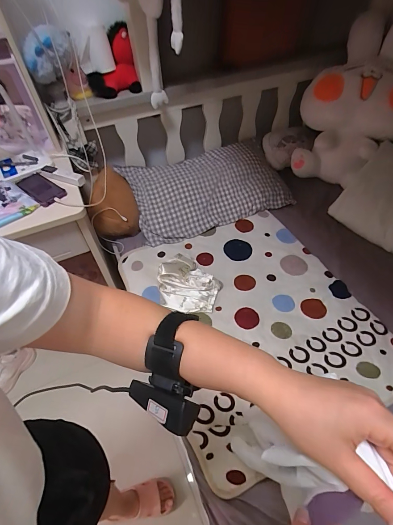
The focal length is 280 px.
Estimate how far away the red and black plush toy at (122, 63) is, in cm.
102.3
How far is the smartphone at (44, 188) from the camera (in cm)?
86.2
